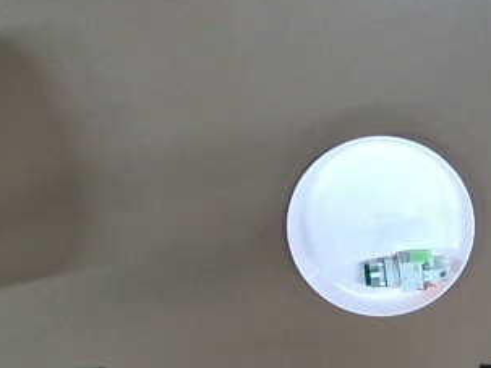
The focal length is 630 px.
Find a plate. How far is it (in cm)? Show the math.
Pixel: (376, 196)
Edges: (287, 226), (473, 226)
Size in the image = 473 - 287 = 186 px
True size ≈ 18.4 cm
Depth = focal length × true size / size in the image = 630 × 18.4 / 186 = 62.3 cm
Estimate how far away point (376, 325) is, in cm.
65.4
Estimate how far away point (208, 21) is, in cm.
60.6
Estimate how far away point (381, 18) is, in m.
0.60
